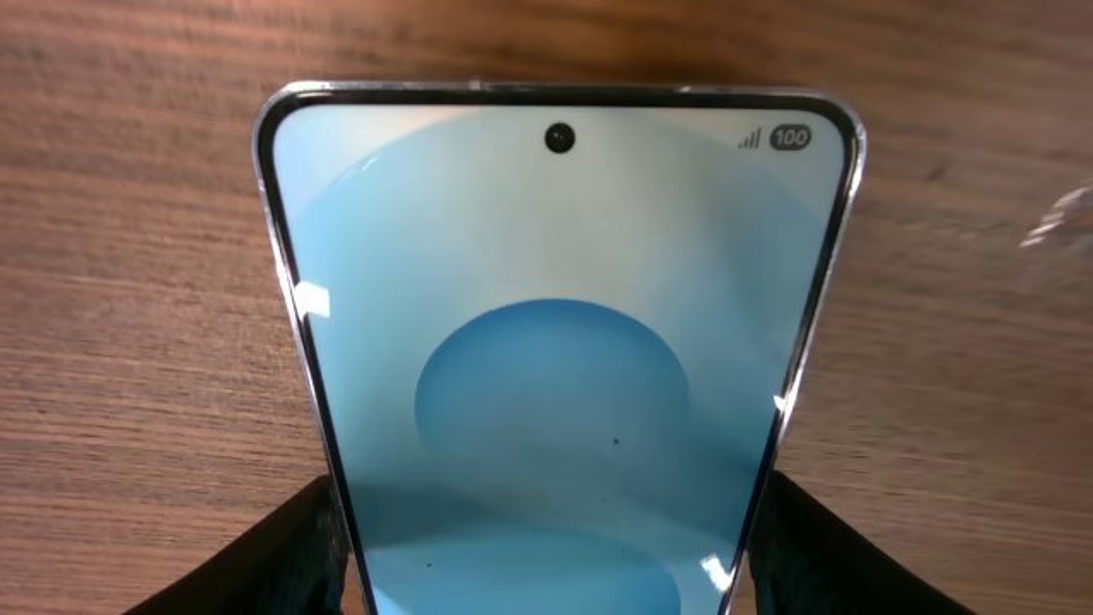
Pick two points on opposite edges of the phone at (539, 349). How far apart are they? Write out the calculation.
Real size ~ 6.8 cm
Edges: (299, 347), (804, 352)
Size in the image = sqrt((804 - 299)**2 + (352 - 347)**2) = 505 px
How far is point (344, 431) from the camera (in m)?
0.078
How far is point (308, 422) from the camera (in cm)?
9.9
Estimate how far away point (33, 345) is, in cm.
9.1
